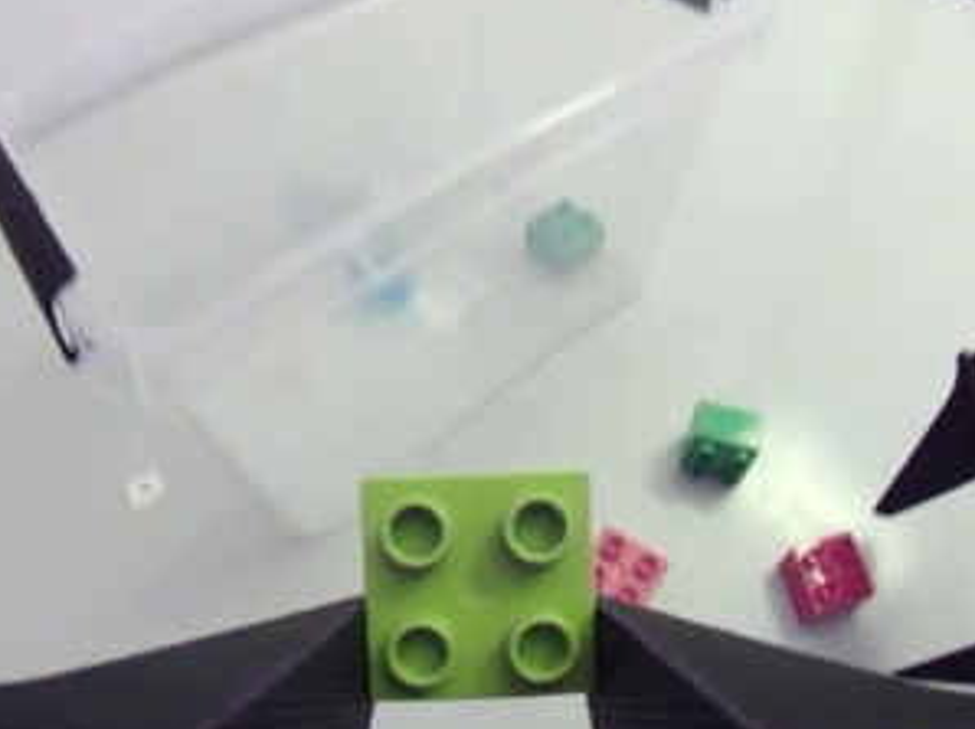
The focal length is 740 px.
Q1. How much jaw opening does the lime brick require?
A1. 0.032 m

Q2. What's the distance to the lime brick from the camera position?
A2. The lime brick sits about 0.102 m away.

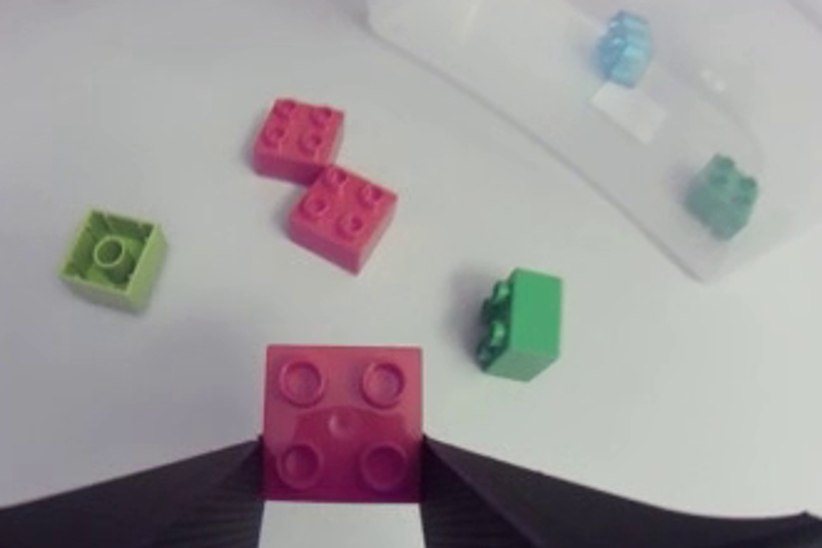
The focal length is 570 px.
Q3. How much jaw opening does the red brick require?
A3. 0.030 m

Q4. What's the distance to the red brick from the camera position?
A4. The red brick sits about 0.104 m away.

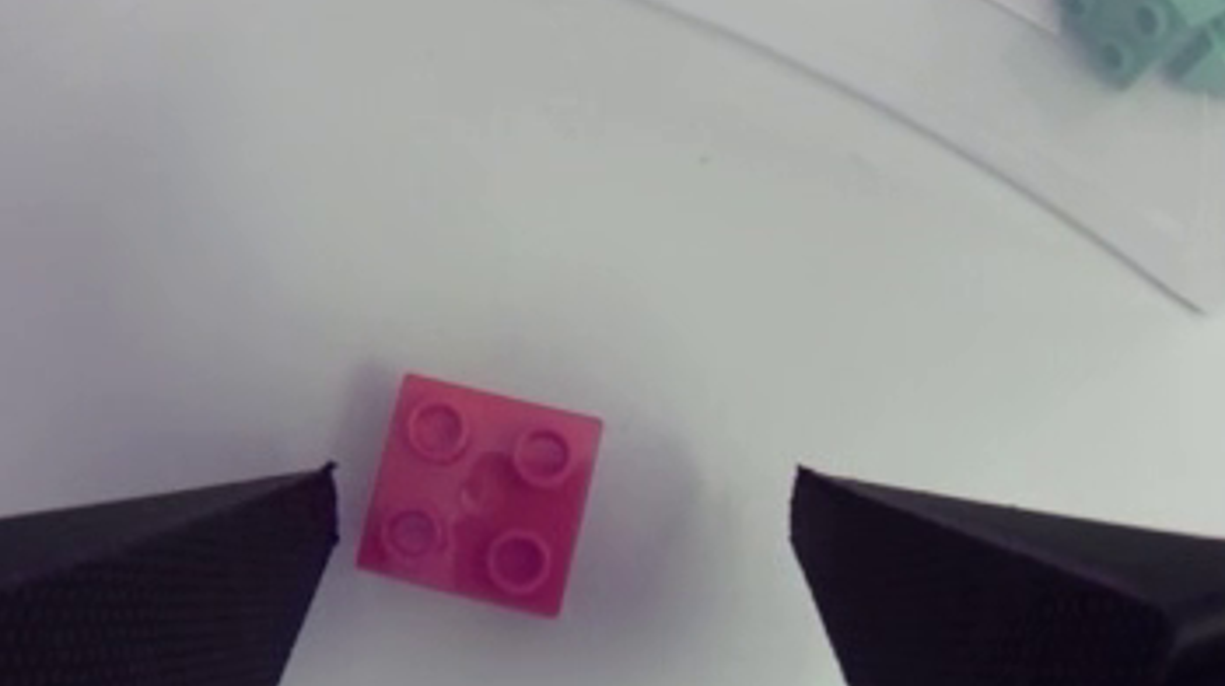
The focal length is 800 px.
Q5. How much jaw opening does the pink square brick require?
A5. 0.032 m

Q6. What's the distance to the white counter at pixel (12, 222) from the camera position?
A6. The white counter sits about 0.144 m away.

